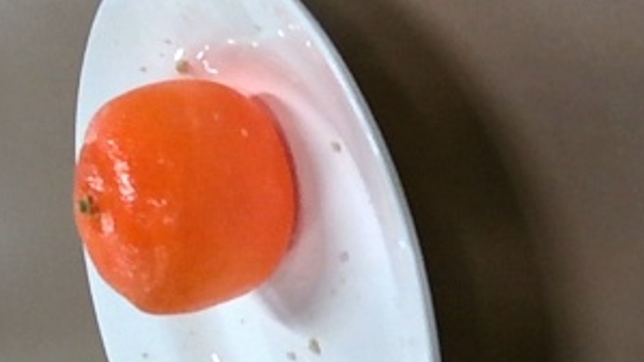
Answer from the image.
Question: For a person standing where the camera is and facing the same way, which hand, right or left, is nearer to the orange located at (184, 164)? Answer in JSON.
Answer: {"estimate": "left"}

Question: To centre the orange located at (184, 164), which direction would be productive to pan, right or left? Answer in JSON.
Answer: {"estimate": "left"}

